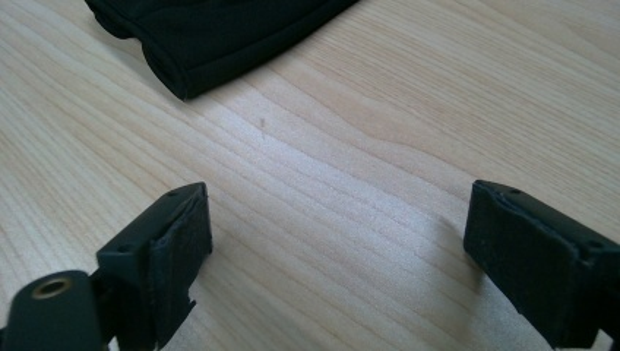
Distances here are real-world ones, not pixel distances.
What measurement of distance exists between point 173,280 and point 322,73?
104 millimetres

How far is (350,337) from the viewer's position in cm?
9.0

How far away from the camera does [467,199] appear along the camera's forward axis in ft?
0.363

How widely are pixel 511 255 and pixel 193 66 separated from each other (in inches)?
4.79

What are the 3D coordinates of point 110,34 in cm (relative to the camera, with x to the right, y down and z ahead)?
(-9.4, -6.7, 14.9)

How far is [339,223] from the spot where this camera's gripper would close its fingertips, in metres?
0.010

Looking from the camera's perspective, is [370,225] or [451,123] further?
[451,123]

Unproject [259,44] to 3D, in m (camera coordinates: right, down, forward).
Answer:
(-0.021, -0.057, 0.136)

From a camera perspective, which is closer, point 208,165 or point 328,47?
point 208,165

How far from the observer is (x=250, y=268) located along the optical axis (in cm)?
9.9

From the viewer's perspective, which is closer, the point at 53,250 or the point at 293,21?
the point at 53,250

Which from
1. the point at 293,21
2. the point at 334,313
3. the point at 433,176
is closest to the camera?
the point at 334,313

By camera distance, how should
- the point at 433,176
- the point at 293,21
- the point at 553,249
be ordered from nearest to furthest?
the point at 553,249 < the point at 433,176 < the point at 293,21

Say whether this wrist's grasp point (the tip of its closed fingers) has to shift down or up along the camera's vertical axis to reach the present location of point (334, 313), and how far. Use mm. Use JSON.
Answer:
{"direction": "down", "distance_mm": 32}

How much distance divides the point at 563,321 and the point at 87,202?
0.444 ft

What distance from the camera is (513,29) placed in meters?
0.154

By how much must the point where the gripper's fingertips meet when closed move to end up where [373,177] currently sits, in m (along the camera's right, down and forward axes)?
(0.014, -0.008, 0.002)

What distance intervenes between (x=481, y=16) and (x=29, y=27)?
0.221 m

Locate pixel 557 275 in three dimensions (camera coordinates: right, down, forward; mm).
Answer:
(48, 19, 61)

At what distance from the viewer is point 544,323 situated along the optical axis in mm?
64

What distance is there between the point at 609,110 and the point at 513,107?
1.53 inches

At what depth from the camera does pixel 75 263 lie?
9.9 cm

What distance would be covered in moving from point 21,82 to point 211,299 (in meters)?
0.127

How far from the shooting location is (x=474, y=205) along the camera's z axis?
0.086m

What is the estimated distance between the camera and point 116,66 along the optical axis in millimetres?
140

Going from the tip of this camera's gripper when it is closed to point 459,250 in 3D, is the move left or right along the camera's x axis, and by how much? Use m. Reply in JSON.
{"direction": "right", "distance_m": 0.040}

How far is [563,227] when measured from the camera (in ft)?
0.207
